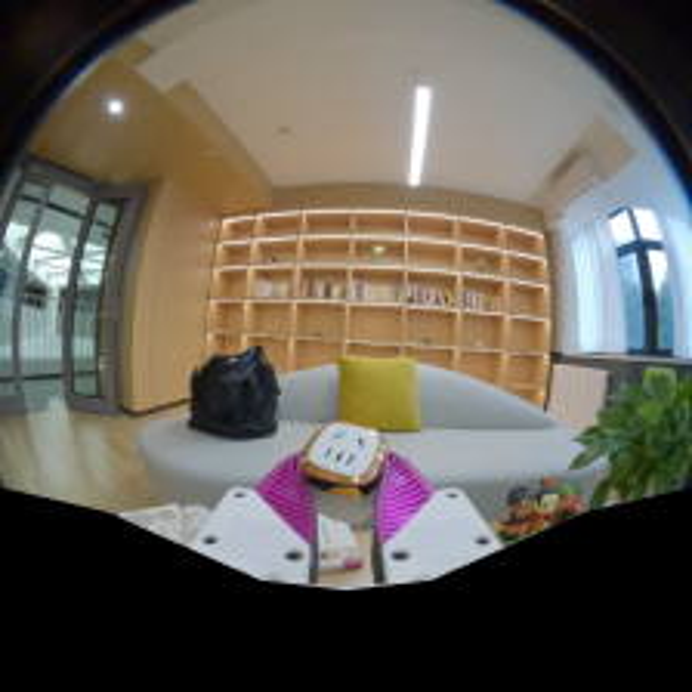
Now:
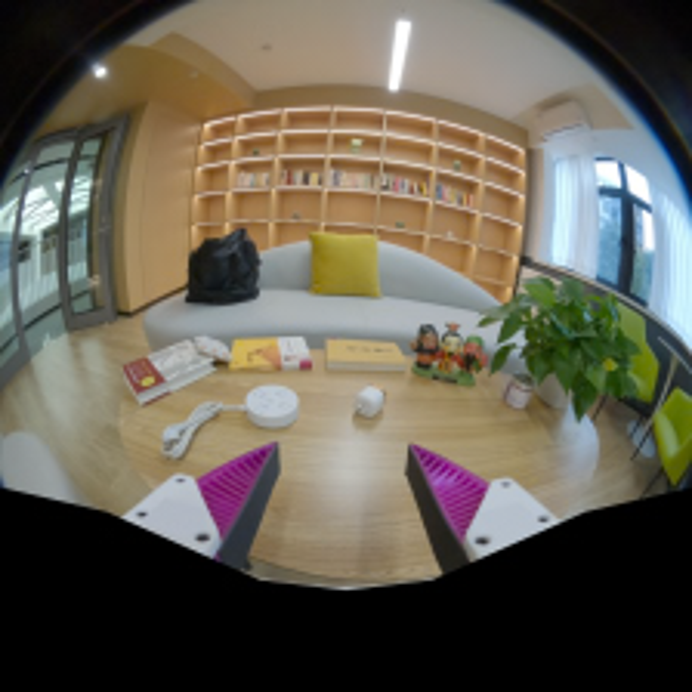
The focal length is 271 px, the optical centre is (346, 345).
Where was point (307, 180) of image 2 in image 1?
[329, 293]
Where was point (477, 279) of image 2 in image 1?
[511, 388]
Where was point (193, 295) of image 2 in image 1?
[196, 421]
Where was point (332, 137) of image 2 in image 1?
[353, 244]
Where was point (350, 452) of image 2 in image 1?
out of view
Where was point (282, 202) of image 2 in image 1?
[303, 317]
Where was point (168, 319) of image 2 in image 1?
[167, 447]
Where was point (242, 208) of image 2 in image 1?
[260, 320]
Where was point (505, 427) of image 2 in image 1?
out of view
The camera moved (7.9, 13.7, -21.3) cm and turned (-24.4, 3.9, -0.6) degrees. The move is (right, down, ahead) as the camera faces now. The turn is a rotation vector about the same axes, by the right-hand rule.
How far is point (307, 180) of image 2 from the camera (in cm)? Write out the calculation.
In image 1: (329, 293)
Lens distortion: too large to triangulate
Estimated depth ≈ 249.1 cm
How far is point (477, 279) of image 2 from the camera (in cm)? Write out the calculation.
In image 1: (511, 388)
Lens distortion: too large to triangulate
Estimated depth ≈ 291.6 cm
